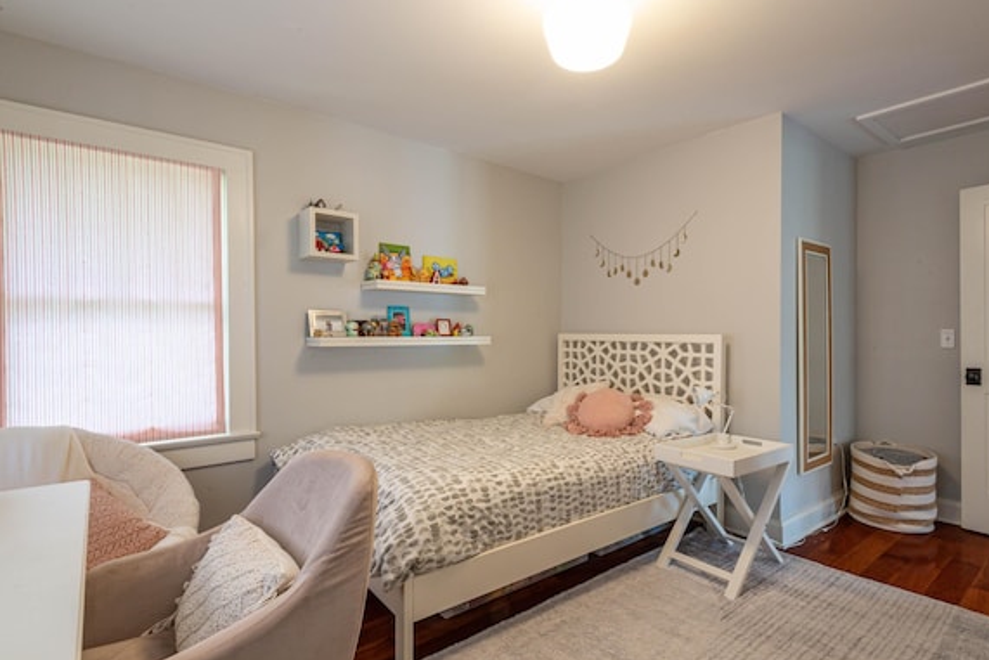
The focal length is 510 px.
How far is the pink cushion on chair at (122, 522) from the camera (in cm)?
162.5
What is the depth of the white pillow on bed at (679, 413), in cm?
285.7
